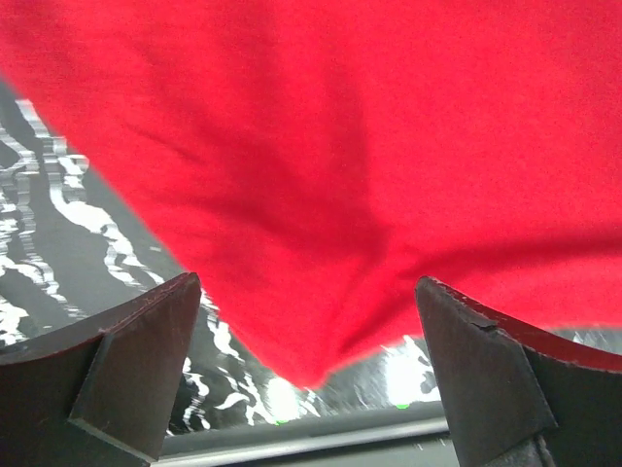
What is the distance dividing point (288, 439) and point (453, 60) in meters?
0.277

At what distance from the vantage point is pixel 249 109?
0.204m

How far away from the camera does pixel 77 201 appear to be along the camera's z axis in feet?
0.723

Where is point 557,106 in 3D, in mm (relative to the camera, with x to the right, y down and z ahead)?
(133, -71, 204)

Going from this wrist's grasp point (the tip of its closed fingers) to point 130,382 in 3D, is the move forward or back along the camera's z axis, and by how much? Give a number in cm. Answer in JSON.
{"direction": "back", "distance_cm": 5.6}

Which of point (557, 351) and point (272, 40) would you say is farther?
point (272, 40)

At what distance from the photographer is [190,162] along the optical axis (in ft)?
0.684

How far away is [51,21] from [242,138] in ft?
0.354

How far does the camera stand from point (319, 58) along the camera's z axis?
0.642 ft

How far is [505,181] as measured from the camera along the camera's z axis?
0.217 meters

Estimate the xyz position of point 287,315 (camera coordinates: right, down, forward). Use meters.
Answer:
(-0.016, 0.048, 0.234)

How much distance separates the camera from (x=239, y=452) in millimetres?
290

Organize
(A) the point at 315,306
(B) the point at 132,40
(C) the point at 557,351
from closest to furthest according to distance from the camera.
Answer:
(C) the point at 557,351 < (B) the point at 132,40 < (A) the point at 315,306

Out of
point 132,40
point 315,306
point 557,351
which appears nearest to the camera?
point 557,351

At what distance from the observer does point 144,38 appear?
0.191 m

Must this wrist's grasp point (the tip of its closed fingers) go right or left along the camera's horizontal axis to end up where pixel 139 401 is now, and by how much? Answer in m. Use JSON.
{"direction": "left", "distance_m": 0.044}

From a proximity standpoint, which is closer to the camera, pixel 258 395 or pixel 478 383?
pixel 478 383

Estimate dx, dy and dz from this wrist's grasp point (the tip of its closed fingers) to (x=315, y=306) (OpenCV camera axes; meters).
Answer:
(0.004, 0.023, 0.082)

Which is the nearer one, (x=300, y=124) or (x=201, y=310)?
(x=300, y=124)

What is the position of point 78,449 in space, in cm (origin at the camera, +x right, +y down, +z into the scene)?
(-4.7, 4.2, 7.5)

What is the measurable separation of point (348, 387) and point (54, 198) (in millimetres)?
225

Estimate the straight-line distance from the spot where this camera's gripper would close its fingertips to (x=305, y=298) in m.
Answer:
0.084

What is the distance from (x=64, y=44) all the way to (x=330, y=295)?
0.196 meters

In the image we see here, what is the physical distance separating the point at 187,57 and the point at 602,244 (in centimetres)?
26.5

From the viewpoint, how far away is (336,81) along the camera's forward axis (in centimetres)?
19.9

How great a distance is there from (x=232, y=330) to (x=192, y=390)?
66mm

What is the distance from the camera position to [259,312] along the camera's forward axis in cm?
23.5
